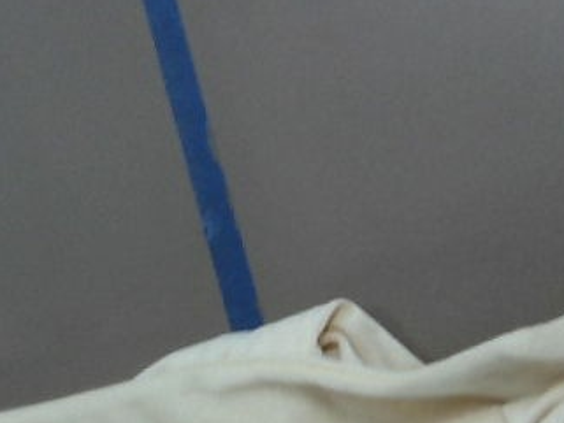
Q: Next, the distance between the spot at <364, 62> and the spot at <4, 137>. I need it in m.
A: Straight line: 0.111 m.
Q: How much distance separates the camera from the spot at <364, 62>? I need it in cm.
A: 22.2 cm from the camera.
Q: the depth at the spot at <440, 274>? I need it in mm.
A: The spot at <440, 274> sits about 213 mm away.
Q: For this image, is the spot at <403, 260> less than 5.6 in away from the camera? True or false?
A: false
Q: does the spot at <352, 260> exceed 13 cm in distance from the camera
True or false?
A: true
